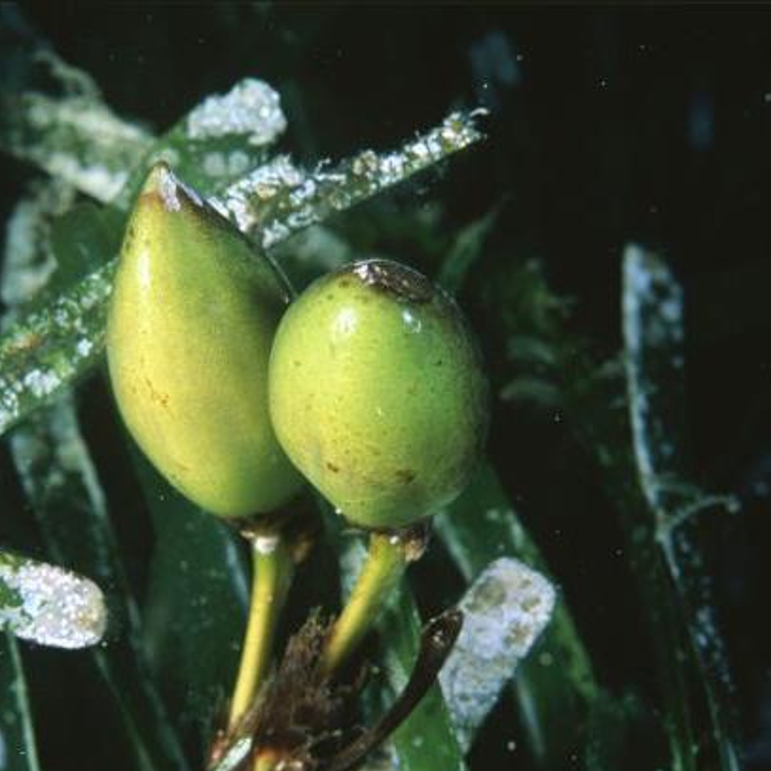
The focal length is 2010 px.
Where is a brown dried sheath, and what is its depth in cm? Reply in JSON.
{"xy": [408, 696], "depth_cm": 16.9}
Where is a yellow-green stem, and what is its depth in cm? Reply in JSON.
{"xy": [262, 618], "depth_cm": 17.5}
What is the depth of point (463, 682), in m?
0.185
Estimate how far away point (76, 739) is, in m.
0.207
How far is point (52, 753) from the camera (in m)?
0.208
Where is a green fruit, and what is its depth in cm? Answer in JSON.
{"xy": [197, 353], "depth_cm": 15.3}
